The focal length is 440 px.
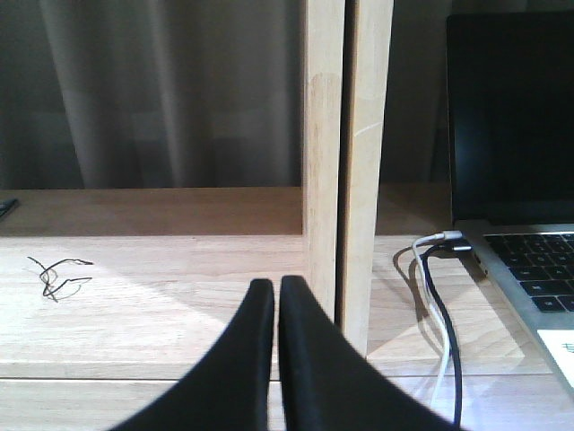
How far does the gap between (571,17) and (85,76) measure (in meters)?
0.58

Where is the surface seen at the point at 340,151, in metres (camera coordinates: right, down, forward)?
(0.037, -0.027, 0.259)

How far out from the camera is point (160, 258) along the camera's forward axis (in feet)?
1.44

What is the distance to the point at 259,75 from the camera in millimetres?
608

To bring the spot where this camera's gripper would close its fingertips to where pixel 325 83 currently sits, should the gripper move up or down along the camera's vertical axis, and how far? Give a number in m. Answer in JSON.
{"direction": "up", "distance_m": 0.090}

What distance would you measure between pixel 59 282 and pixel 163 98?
0.30 meters

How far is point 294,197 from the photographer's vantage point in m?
0.56

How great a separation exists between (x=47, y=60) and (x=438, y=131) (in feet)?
1.76

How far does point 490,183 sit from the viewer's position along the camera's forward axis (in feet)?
1.51

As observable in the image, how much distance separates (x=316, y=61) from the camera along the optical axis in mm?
227

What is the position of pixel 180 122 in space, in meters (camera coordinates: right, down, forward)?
(-0.138, -0.107, 0.636)

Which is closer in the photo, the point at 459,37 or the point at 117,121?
the point at 459,37

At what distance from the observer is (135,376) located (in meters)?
0.32

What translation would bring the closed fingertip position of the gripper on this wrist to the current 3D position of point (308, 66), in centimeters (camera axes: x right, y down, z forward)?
(1.6, -9.7, 10.9)

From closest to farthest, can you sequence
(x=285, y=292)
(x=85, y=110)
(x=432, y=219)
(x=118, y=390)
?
(x=285, y=292), (x=118, y=390), (x=432, y=219), (x=85, y=110)

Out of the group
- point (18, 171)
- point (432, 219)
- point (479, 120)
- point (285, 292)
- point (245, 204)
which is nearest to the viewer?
point (285, 292)

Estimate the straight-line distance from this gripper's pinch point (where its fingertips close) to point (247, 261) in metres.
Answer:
0.31

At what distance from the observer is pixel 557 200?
460 millimetres

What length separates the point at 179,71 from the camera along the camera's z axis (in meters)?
0.60

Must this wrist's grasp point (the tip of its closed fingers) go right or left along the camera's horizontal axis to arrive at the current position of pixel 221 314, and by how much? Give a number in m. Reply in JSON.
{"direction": "left", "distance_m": 0.045}

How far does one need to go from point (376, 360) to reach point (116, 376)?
188 mm

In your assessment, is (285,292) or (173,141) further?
(173,141)

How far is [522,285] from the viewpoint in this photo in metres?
0.37

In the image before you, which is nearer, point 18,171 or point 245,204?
point 245,204

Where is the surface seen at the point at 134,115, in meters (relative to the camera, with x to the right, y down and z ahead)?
(-0.202, -0.116, 0.633)

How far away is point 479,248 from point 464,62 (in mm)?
193

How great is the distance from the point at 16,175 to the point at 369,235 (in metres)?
0.60
